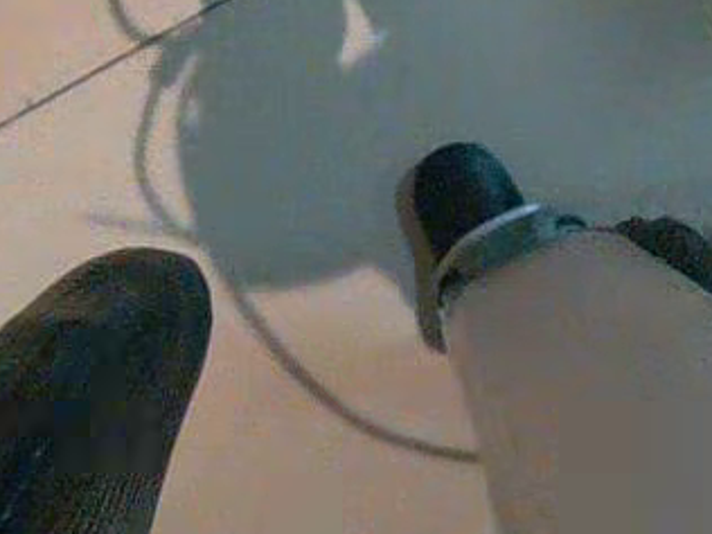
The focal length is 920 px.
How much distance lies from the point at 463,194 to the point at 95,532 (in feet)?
1.663

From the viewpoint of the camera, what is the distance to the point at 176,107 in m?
0.606

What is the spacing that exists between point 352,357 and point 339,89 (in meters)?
0.178

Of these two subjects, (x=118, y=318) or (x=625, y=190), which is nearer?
(x=118, y=318)

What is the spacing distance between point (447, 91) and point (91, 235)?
253 millimetres

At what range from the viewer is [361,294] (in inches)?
24.28

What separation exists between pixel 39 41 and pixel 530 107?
32.0 cm

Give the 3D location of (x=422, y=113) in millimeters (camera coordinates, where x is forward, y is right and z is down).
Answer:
(595, 43, -99)

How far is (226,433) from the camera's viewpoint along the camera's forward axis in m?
0.643

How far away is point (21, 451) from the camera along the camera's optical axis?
6.7 centimetres

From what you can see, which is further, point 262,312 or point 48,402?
point 262,312

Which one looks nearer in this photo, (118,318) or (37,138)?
(118,318)

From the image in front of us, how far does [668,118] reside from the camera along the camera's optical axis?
0.585 metres

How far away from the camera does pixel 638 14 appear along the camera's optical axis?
1.879 feet

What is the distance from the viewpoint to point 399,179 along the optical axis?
0.602 metres

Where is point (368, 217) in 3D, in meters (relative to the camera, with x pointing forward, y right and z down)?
(0.608, 0.009, -0.032)

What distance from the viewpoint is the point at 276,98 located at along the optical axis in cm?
60.2

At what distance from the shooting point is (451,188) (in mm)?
575

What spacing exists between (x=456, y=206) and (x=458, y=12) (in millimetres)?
126

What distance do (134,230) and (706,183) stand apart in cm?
37.9

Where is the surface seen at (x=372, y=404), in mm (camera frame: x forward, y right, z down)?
(628, 12, 93)
